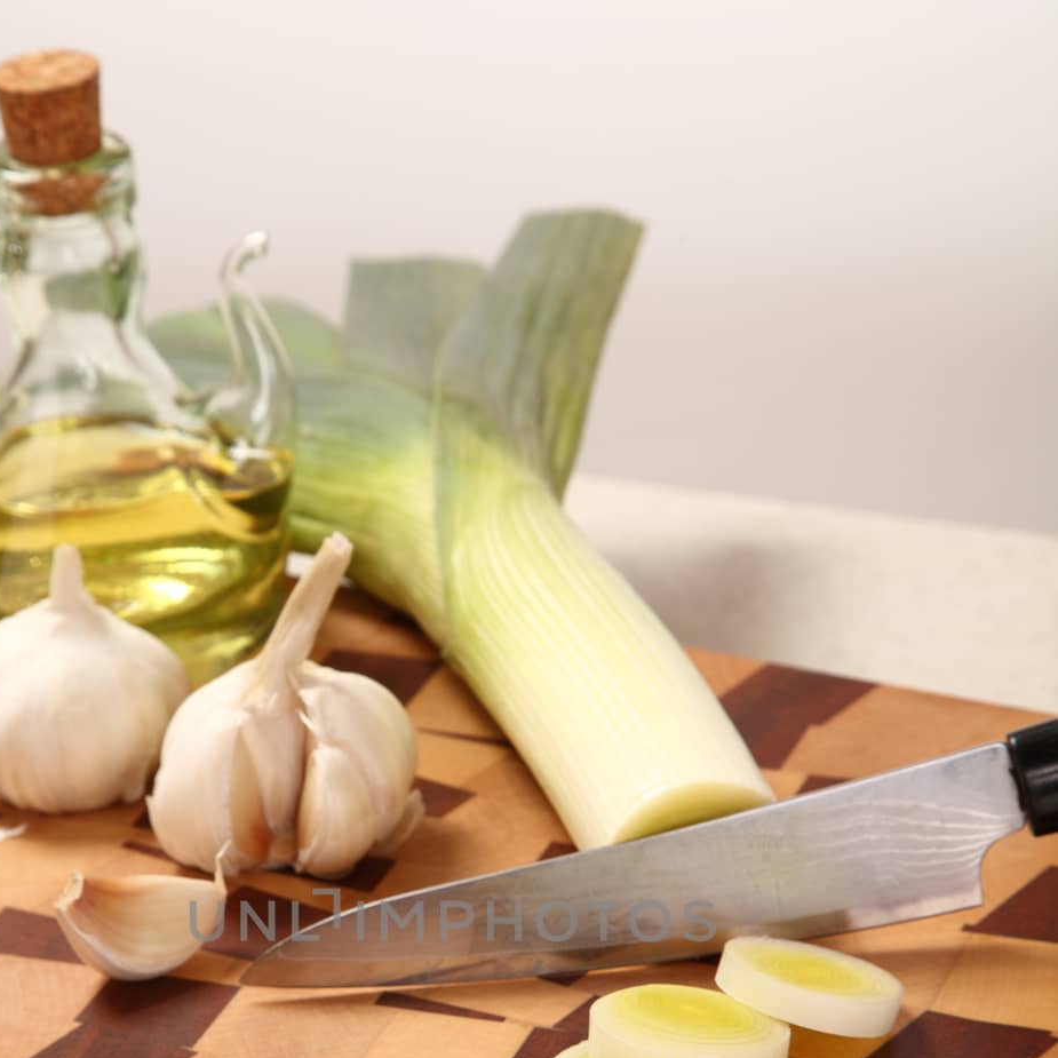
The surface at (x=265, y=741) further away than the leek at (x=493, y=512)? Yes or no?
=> no
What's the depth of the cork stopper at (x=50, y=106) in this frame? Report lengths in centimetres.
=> It's about 83.0 centimetres away.
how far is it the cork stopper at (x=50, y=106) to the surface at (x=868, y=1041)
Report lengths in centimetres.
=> Looks like 31.6 centimetres.
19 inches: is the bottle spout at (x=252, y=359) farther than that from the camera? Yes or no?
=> yes
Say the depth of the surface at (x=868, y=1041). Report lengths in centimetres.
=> Roughly 73.2 centimetres.
